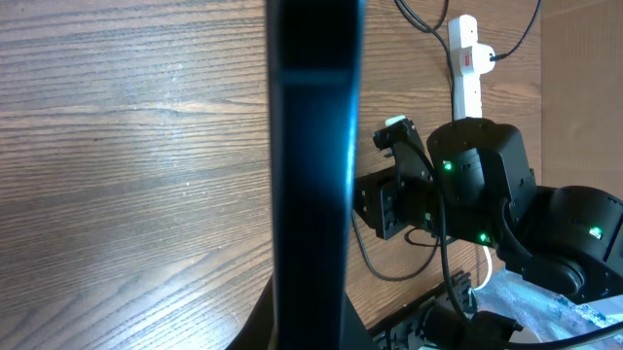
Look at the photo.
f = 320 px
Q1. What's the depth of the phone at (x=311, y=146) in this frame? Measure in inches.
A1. about 1.9in

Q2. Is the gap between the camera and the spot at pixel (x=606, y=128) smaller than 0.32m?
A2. no

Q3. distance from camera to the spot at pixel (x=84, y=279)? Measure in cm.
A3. about 28.0cm

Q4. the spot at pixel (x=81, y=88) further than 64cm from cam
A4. no

